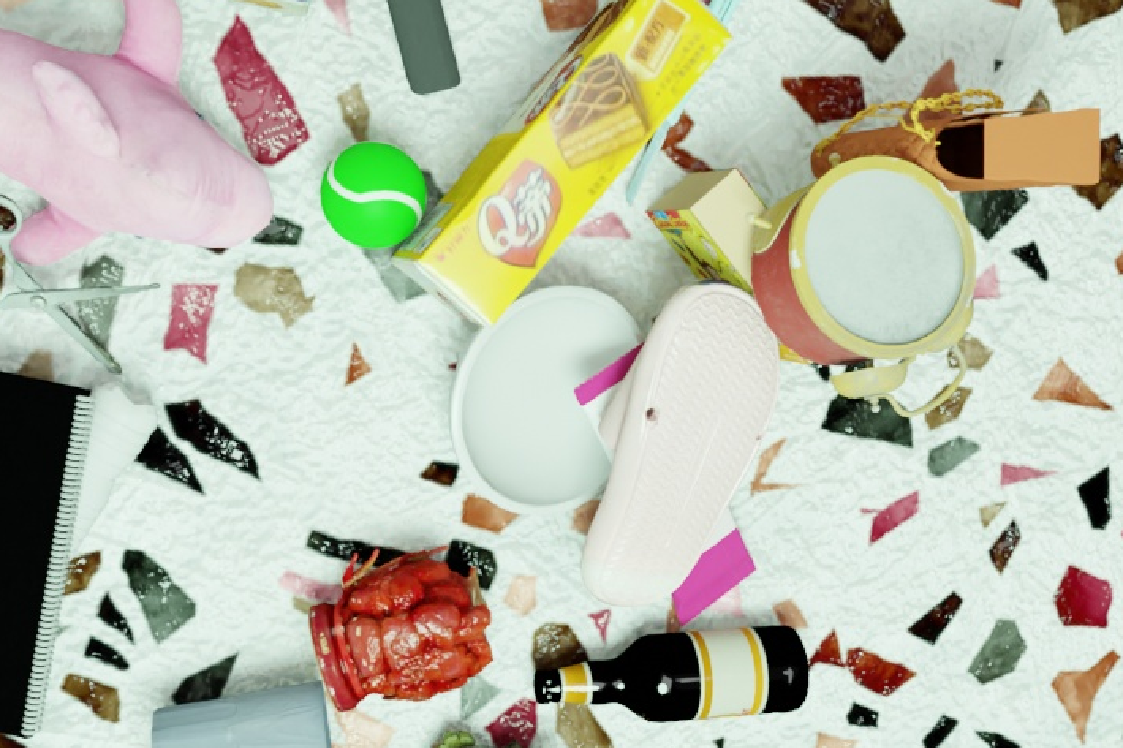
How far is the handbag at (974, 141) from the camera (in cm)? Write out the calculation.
Opposite edges: (813, 148), (1102, 147)
Actual size ≈ 18.2 cm
Size in the image = √((1102 - 813)² + (148 - 147)²) = 289 px
Focal length ≈ 1450 px
Depth = focal length × actual size / size in the image = 1450 × 18.2 / 289 = 91.3 cm
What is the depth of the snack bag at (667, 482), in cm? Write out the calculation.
Opposite edges: (735, 305), (681, 620)
Actual size ≈ 21.1 cm
Size in the image = √((735 - 681)² + (620 - 305)²) = 320 px
Depth = focal length × actual size / size in the image = 1450 × 21.1 / 320 = 95.6 cm
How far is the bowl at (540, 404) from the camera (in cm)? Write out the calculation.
Opposite edges: (544, 287), (544, 509)
Actual size ≈ 14.3 cm
Size in the image = 509 - 287 = 222 px
Depth = focal length × actual size / size in the image = 1450 × 14.3 / 222 = 93.4 cm
